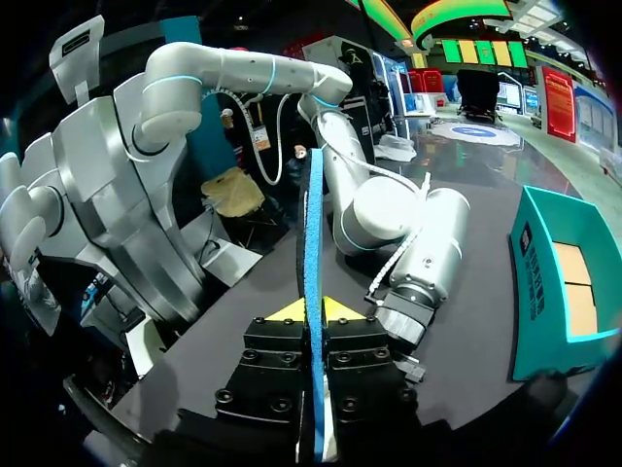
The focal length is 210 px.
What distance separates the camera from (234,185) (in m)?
2.127

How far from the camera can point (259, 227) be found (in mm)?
2206

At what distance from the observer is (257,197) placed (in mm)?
2141

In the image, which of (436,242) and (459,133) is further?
(459,133)

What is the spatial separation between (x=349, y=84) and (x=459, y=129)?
542.8 cm

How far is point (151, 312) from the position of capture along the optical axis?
56.0cm

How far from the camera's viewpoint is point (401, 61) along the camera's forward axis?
5.140 m

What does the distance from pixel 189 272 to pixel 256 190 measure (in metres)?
1.617

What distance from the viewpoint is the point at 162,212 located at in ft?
1.842

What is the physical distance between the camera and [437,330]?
10.33 inches

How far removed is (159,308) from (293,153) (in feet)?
4.054

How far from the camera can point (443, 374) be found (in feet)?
0.648

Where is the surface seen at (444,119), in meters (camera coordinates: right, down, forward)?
(4.001, -3.238, 4.848)

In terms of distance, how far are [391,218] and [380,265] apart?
168 millimetres

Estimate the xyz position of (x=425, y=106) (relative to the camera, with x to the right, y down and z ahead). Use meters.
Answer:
(3.835, -4.094, 5.593)

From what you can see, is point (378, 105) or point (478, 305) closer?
point (478, 305)

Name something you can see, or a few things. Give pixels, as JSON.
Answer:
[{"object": "insole", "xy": [313, 224]}]
